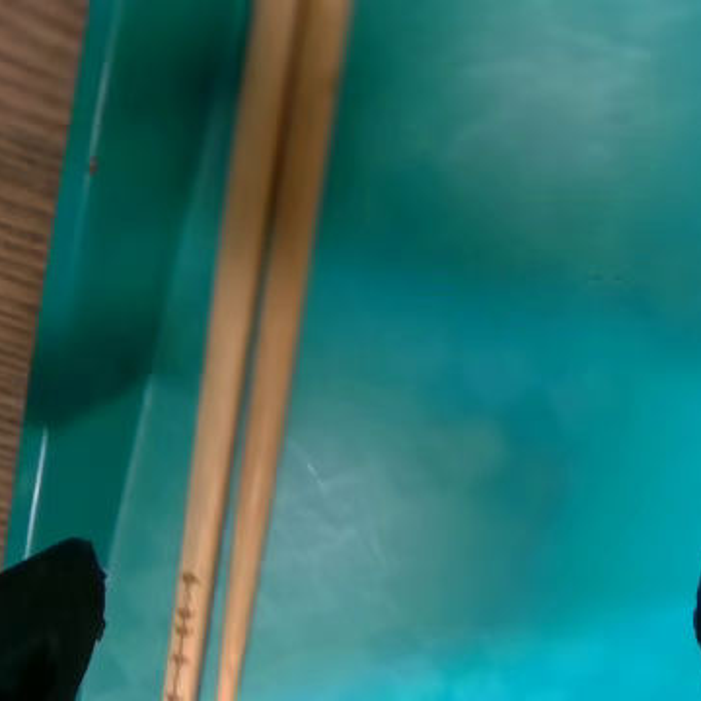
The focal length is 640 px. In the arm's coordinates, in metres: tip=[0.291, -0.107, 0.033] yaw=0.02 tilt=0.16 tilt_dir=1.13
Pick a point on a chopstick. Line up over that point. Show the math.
Chopstick: at (256, 487)
Going straight down, the gripper lands at: (385, 453)
Error right in the picture ≈ -0.027 m
Error up in the picture ≈ -0.007 m
Picture right, in the arm's axes = (cos(yaw), sin(yaw)) = (cos(0.02), sin(0.02)) = (1.000, 0.020)
Picture up, in the arm's axes = (-sin(yaw), cos(yaw)) = (-0.020, 1.000)
Move = error right · picture right + error up · picture up = -0.027 · (1.000, 0.020) + (-0.007) · (-0.020, 1.000) = (-0.027, -0.008) m
New position = tip + move = (0.291, -0.107) + (-0.027, -0.008) = (0.264, -0.115) m
Distance to move = √((-0.027)² + (-0.008)²) = 0.028 m
Lined up to begin with (within 0.02 m)? 0.028 ≥ 0.02, so no
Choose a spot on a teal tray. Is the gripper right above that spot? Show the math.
Teal tray: at (666, 193)
Going straight down, the gripper lands at: (385, 453)
Error right in the picture ≈ 0.053 m
Error up in the picture ≈ 0.054 m
Picture right, in the arm's axes = (cos(yaw), sin(yaw)) = (cos(0.02), sin(0.02)) = (1.000, 0.020)
Picture up, in the arm's axes = (-sin(yaw), cos(yaw)) = (-0.020, 1.000)
Move = error right · picture right + error up · picture up = 0.053 · (1.000, 0.020) + 0.054 · (-0.020, 1.000) = (0.052, 0.055) m
New position = tip + move = (0.291, -0.107) + (0.052, 0.055) = (0.343, -0.052) m
Distance to move = √(0.052² + 0.055²) = 0.076 m
Lined up (within 0.02 m)? 0.076 ≥ 0.02, so no
